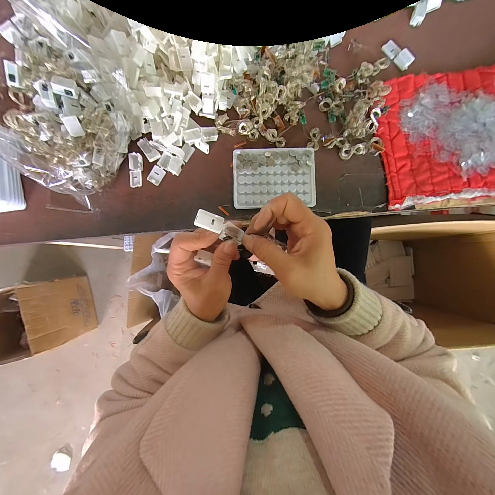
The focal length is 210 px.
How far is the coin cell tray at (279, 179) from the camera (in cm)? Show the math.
Edge pixels: (233, 178), (315, 178)
Real size ≈ 13.4 cm
Size in pixels = 315 - 233 = 82 px
Distance = focal length * real size / size in pixels = 210 * 13.4 / 82 = 34.3 cm
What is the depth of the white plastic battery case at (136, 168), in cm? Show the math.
Edge pixels: (135, 152), (136, 187)
Real size ≈ 5.9 cm
Size in pixels = sqrt((136 - 135)^2 + (187 - 152)^2) = 35 px
Distance = focal length * real size / size in pixels = 210 * 5.9 / 35 = 35.4 cm
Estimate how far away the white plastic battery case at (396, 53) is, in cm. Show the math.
Edge pixels: (385, 43), (409, 66)
Real size ≈ 5.7 cm
Size in pixels = sqrt((409 - 385)^2 + (66 - 43)^2) = 33 px
Distance = focal length * real size / size in pixels = 210 * 5.7 / 33 = 36.3 cm
